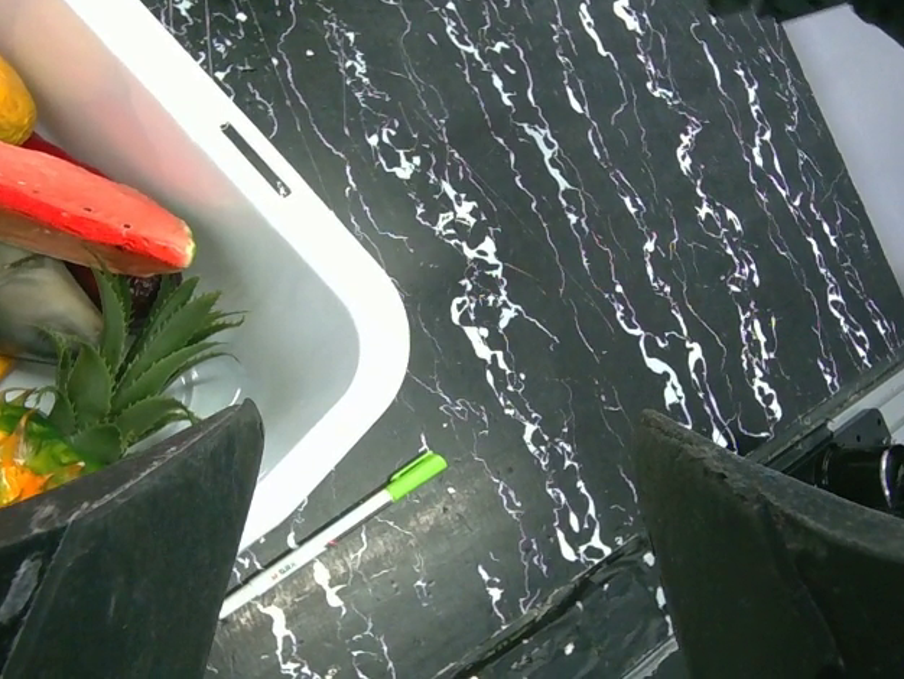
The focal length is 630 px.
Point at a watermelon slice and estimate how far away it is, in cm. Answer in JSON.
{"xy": [22, 195], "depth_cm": 24.3}
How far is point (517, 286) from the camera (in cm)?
46.8
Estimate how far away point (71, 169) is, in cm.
27.9
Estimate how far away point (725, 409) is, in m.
0.54
